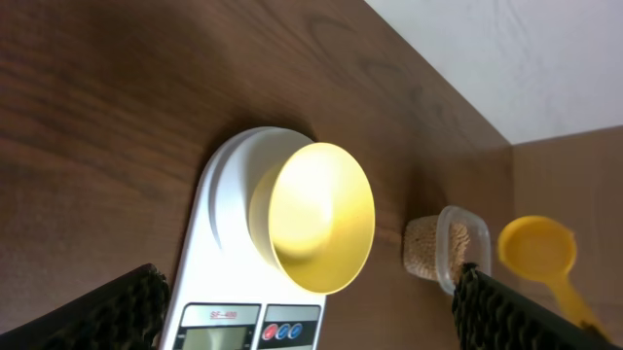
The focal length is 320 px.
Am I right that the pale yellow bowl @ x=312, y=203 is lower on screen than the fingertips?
no
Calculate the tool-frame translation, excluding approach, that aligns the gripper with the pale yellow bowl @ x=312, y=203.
left: 0.1 centimeters / down: 8.2 centimeters
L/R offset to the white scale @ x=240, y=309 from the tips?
left: 6.0 centimeters
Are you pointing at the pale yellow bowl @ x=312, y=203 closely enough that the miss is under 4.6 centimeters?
no
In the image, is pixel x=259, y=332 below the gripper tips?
yes
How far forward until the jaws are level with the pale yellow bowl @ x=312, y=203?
18.3 centimeters
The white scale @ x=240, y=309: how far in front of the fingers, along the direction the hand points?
11.3 centimeters
